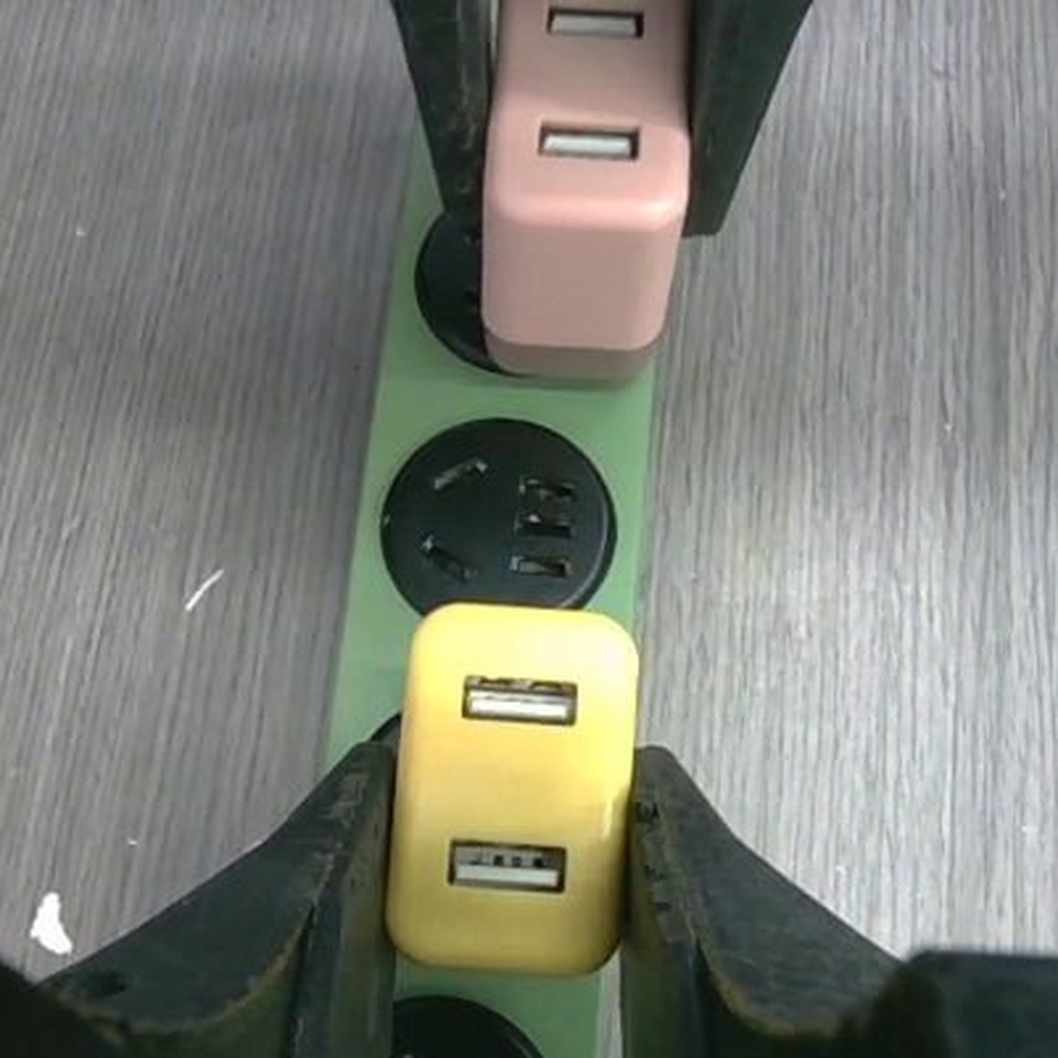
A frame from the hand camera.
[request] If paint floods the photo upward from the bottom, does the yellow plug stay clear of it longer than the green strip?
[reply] no
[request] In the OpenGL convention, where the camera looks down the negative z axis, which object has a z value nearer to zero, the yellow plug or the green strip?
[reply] the yellow plug
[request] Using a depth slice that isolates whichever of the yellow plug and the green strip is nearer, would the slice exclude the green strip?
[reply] yes
